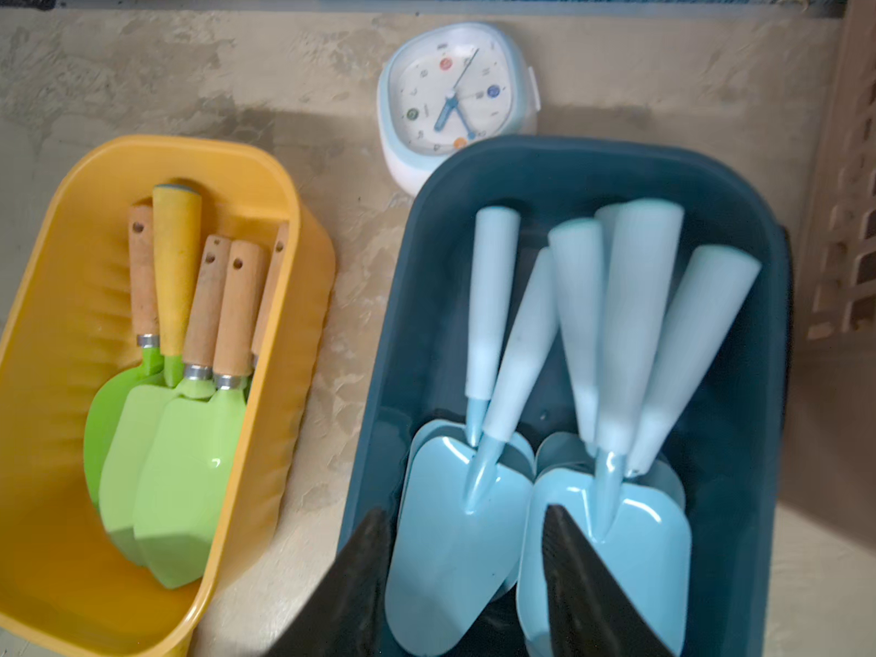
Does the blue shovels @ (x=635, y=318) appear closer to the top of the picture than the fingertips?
yes

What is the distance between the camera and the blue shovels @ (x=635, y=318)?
16.0cm

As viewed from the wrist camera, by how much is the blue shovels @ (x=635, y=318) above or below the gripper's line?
1.9cm up

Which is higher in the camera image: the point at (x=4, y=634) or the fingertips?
the fingertips

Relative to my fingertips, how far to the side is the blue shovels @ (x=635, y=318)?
7.3cm right

